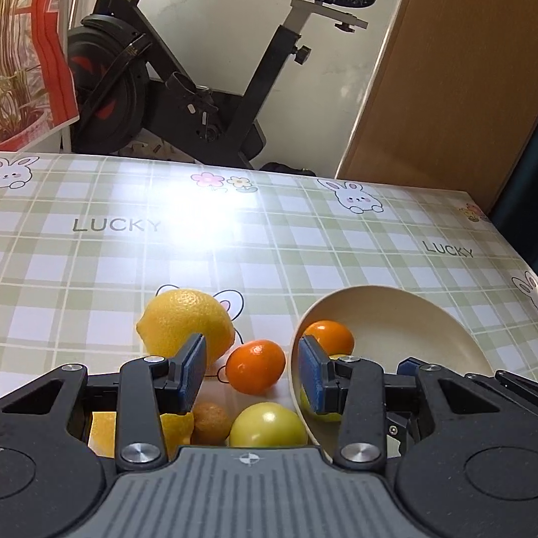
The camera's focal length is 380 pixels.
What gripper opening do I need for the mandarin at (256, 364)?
37 millimeters

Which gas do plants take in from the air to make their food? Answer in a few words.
Carbon dioxide

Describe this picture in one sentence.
A black gripper reaches toward several fruits and a cream dish on a table with a checked, bunny-patterned cover, with an exercise bike behind it.

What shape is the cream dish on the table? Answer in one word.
Round

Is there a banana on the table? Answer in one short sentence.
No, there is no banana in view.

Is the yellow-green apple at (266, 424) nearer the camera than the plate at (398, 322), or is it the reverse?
The yellow-green apple

